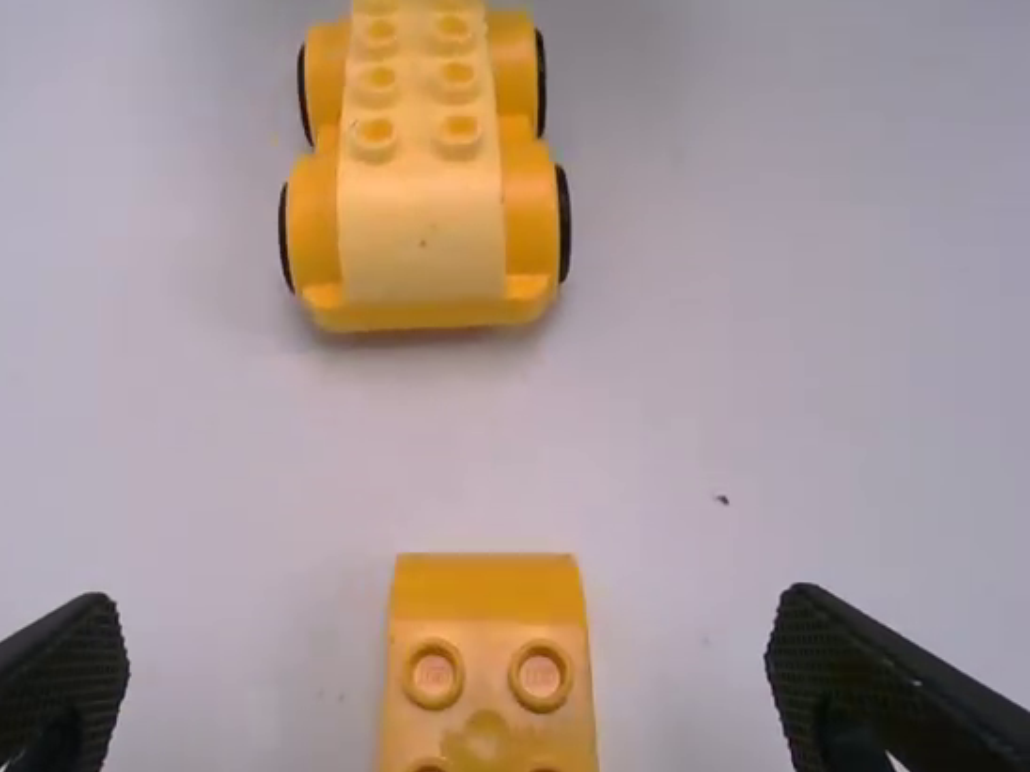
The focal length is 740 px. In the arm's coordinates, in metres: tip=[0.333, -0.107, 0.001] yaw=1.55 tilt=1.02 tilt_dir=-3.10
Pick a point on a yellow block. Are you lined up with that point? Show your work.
Yellow block: at (489, 712)
Spot straight below the gripper: (463, 660)
Offset right in the image ≈ 0.003 m
Offset up in the image ≈ -0.008 m
Image right, in the arm's axes = (cos(yaw), sin(yaw)) = (cos(1.55), sin(1.55)) = (0.021, 1.000)
Image up, in the arm's axes = (-sin(yaw), cos(yaw)) = (-1.000, 0.021)
Move = offset right × image right + offset up × image up = 0.003 × (0.021, 1.000) + (-0.008) × (-1.000, 0.021) = (0.008, 0.003) m
Target = tip + move = (0.333, -0.107) + (0.008, 0.003) = (0.341, -0.104) m
Distance to move = √(0.008² + 0.003²) = 0.009 m
Lined up (within 0.02 m)? 0.009 < 0.02, so yes
